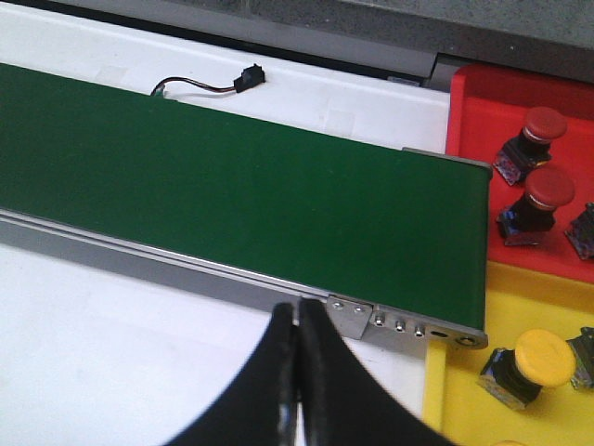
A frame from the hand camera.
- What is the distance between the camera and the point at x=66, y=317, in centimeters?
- 38.5 centimeters
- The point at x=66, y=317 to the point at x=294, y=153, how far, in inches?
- 9.3 inches
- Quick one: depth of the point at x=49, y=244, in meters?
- 0.423 meters
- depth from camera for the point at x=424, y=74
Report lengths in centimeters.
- 55.7 centimeters
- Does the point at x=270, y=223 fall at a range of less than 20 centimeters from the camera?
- no
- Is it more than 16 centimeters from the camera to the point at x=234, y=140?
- yes
